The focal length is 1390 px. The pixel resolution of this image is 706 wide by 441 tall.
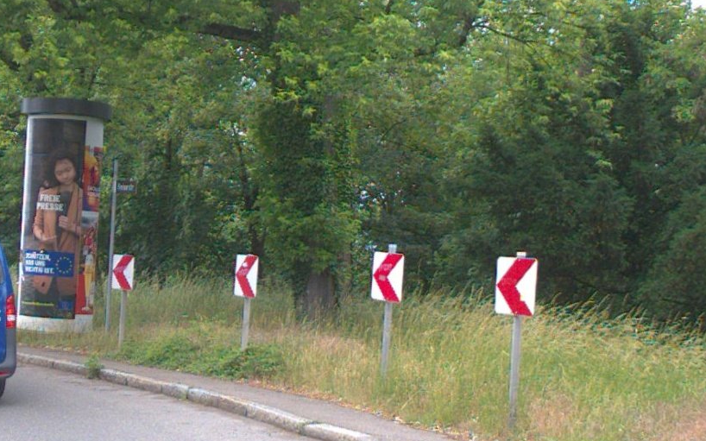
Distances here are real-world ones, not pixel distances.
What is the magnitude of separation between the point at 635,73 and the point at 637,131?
3.66 feet

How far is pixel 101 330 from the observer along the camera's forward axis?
74.0 ft

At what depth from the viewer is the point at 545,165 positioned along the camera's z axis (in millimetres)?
19439

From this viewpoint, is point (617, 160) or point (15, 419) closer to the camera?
point (15, 419)

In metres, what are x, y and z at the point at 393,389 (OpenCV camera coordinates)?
(0.42, 1.67, 14.48)

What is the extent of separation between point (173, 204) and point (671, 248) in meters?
20.6

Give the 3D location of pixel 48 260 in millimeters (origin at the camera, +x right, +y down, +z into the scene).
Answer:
(-5331, 654, 24122)

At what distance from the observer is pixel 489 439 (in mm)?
12350

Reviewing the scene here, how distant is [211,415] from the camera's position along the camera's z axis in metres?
14.0

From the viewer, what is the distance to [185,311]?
74.6ft

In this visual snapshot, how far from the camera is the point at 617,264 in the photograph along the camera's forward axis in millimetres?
20507

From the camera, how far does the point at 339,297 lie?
23081 millimetres

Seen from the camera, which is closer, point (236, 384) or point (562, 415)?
point (562, 415)

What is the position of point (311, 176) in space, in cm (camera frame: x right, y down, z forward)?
(-67, -67, 2247)

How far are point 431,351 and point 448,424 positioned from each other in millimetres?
2903

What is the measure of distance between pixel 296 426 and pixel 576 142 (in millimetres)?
9736

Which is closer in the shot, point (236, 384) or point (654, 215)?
point (236, 384)

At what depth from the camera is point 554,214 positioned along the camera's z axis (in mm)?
19667

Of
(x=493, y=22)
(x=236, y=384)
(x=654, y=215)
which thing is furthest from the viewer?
(x=654, y=215)

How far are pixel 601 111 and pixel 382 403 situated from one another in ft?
22.5

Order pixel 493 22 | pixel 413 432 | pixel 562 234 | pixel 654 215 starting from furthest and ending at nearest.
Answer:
pixel 654 215, pixel 562 234, pixel 493 22, pixel 413 432

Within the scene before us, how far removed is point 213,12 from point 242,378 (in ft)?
18.8

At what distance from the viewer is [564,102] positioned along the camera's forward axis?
2069cm
